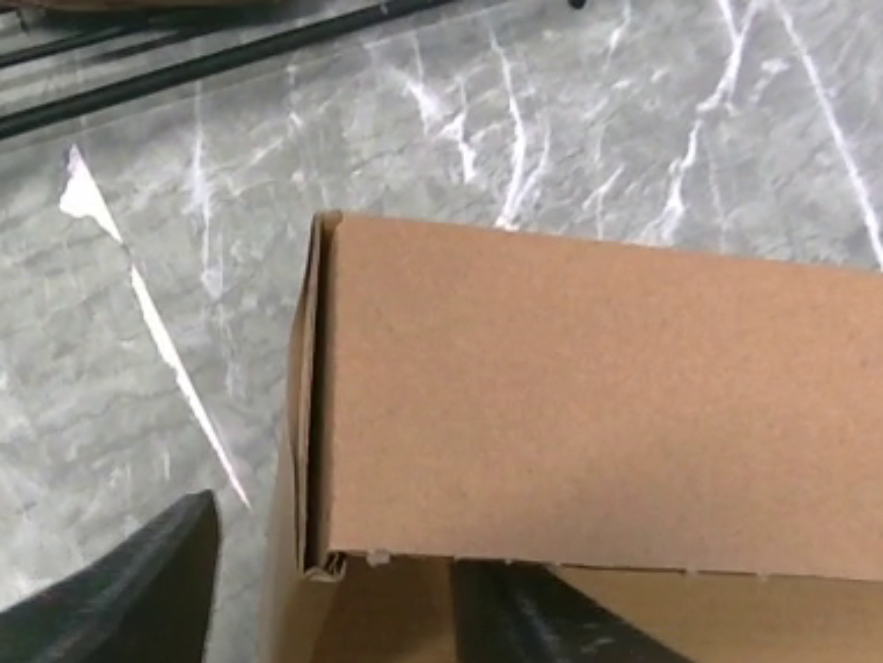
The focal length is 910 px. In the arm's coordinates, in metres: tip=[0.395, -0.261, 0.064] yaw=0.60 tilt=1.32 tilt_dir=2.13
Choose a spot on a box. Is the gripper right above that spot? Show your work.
Box: at (826, 478)
Going straight down, the gripper lands at: (331, 521)
Offset right in the picture ≈ 0.054 m
Offset up in the picture ≈ -0.008 m, ignoring height (the point only appears above the landing spot because of the viewpoint)
Picture right, in the arm's axes = (cos(yaw), sin(yaw)) = (cos(0.60), sin(0.60)) = (0.825, 0.565)
Picture up, in the arm's axes = (-sin(yaw), cos(yaw)) = (-0.565, 0.825)
Move = offset right * picture right + offset up * picture up = 0.054 * (0.825, 0.565) + (-0.008) * (-0.565, 0.825) = (0.049, 0.024) m
New position = tip + move = (0.395, -0.261) + (0.049, 0.024) = (0.444, -0.237) m
Length of the move = sqrt(0.049^2 + 0.024^2) = 0.055 m
Lined up (within 0.02 m)? 0.055 >= 0.02, so no
